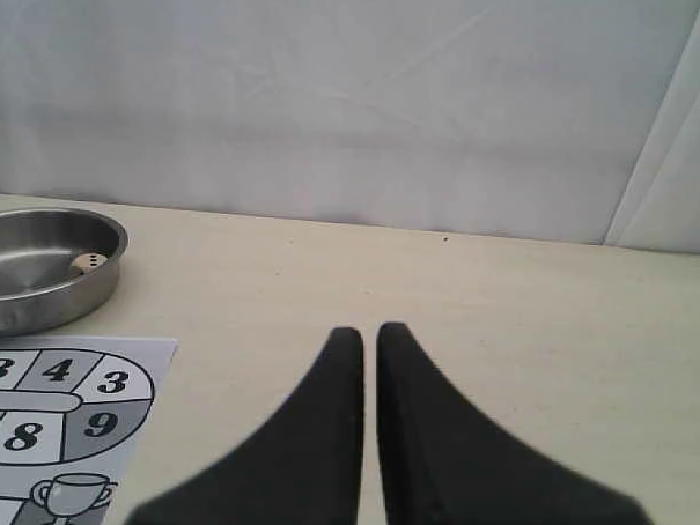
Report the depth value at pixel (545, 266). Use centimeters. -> 65.4 cm
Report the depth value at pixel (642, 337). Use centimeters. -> 54.0 cm
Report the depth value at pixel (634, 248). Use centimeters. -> 71.8 cm
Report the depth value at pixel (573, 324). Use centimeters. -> 54.9 cm
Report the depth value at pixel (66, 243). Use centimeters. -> 59.2 cm
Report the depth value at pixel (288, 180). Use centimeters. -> 70.2 cm
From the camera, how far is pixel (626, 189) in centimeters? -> 68.4 cm
